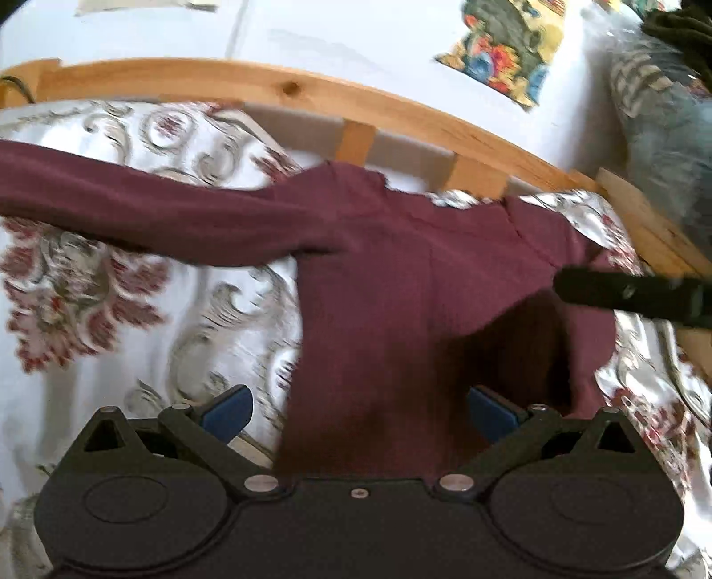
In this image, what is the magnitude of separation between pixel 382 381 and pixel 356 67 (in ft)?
1.512

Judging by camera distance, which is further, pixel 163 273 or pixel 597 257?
pixel 597 257

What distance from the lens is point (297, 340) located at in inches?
10.12

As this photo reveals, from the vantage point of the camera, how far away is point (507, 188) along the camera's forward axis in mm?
548

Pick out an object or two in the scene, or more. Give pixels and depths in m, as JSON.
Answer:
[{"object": "wooden rail", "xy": [276, 88], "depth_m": 0.359}]

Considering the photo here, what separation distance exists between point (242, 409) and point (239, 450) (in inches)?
3.16

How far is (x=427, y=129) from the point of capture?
442 millimetres

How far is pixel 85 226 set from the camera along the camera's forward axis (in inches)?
7.11

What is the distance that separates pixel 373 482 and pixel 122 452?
6.0 cm

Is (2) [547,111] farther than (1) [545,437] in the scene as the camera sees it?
Yes

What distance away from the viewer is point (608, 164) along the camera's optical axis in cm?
61.7

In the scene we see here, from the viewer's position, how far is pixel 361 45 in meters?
0.395

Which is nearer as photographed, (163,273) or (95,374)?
(95,374)

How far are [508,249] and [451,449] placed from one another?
0.289 meters

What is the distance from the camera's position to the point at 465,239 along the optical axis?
1.308 ft

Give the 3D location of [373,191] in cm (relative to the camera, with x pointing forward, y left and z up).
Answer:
(41.4, -1.8, 14.9)

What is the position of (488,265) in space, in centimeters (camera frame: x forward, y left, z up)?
(37.2, -15.2, 4.9)

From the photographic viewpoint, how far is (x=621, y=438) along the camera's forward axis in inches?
2.60
